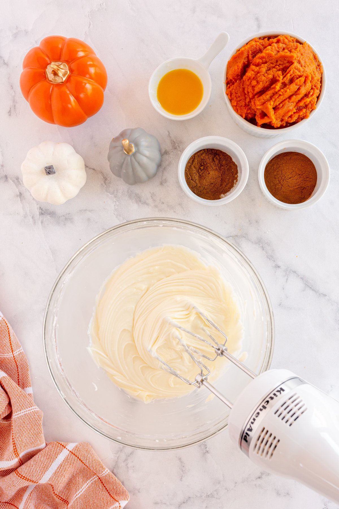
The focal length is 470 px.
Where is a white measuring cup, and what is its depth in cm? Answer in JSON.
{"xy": [192, 66], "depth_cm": 50.1}
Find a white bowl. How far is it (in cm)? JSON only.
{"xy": [262, 129], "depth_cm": 48.0}
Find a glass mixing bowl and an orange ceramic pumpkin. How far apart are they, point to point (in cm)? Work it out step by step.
Glass mixing bowl: at (94, 379), depth ≈ 49.0 cm
Orange ceramic pumpkin: at (63, 80), depth ≈ 47.8 cm
Gap in the image plane ≈ 31.1 cm
Depth gap = 49.0 - 47.8 = 1.2 cm
Straight-line distance = √(gap in the image plane² + depth gap²) = √(31.1² + 1.2²) = 31.1 cm
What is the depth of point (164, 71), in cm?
50.3
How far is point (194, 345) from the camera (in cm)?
46.7
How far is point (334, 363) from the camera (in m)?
0.514
